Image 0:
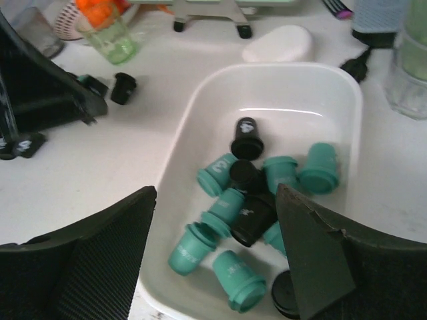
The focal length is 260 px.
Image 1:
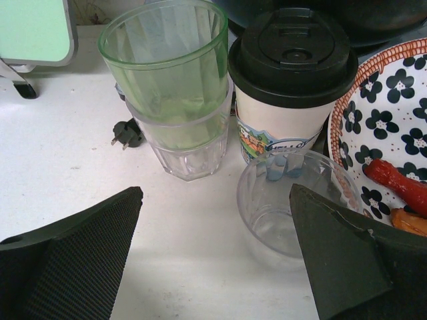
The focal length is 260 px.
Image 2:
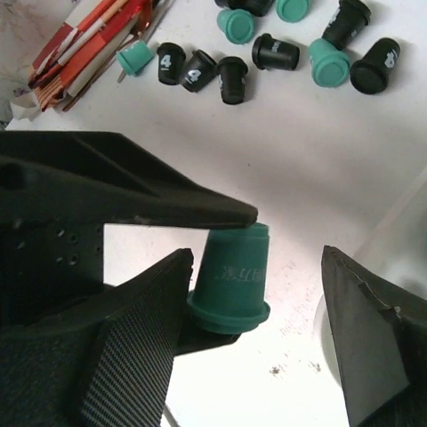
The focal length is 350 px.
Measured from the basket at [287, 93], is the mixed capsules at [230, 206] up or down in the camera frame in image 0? Down
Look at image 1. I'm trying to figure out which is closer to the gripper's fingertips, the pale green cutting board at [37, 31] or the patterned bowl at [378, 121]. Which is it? The patterned bowl
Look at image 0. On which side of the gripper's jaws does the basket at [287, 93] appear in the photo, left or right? Right
